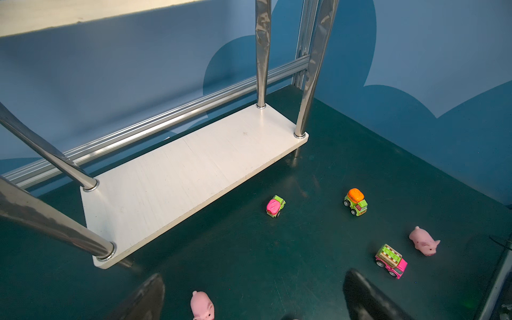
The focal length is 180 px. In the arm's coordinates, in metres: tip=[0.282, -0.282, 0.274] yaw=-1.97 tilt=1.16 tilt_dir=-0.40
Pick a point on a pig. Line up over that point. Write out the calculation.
Pig: pixel (425, 244)
Where the gripper would land: (249, 319)
Offset right in the picture ≈ 0.341 m
Offset up in the picture ≈ 0.103 m
Picture right, in the arm's axes = (cos(yaw), sin(yaw)) = (cos(-1.97), sin(-1.97)) = (-0.389, -0.921)
Picture up, in the arm's axes = (-sin(yaw), cos(yaw)) = (0.921, -0.389)
Move = offset right × picture right + offset up × picture up = 0.341 × (-0.389, -0.921) + 0.103 × (0.921, -0.389) = (-0.038, -0.354) m
Goal = tip + move = (0.282, -0.282) + (-0.038, -0.354) = (0.244, -0.636) m
Length of the move = √((-0.038)² + (-0.354)²) = 0.356 m
Already lined up (within 0.02 m)? 0.356 ≥ 0.02, so no
